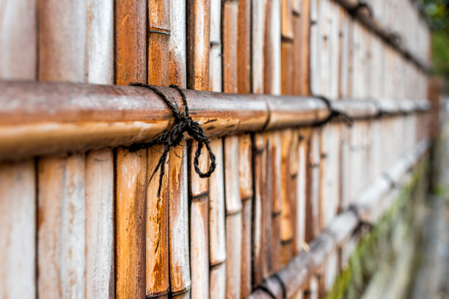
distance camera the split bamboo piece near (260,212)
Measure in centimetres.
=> 94.2
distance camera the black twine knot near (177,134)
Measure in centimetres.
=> 68.4
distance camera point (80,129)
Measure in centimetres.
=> 59.3
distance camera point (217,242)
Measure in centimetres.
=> 82.9
